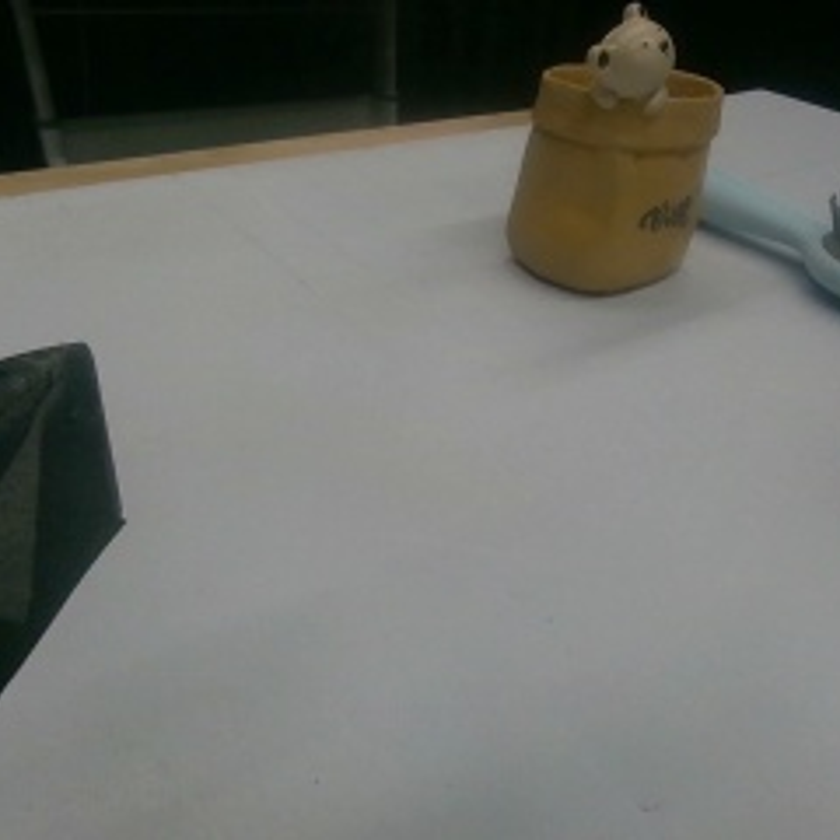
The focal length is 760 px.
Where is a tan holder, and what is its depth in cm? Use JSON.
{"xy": [600, 218], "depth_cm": 29.6}
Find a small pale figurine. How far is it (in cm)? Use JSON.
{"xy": [631, 61], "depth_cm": 26.0}
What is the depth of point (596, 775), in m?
0.15
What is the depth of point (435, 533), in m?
0.20
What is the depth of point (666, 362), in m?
0.28
